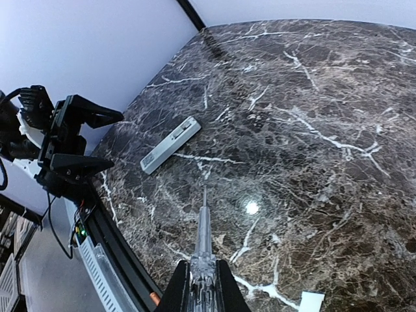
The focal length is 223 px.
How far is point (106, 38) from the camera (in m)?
0.642
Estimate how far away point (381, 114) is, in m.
0.259
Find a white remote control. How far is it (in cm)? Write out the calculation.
Position in the image: (170, 145)
Edge pixels: (142, 169), (196, 120)
Apparent span = sqrt((196 - 142)**2 + (169 - 120)**2) = 73 px
Physical span ~ 15.1 cm
Depth = focal length * physical span / apparent span = 223 * 15.1 / 73 = 46.1 cm
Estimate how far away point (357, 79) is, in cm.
31.2
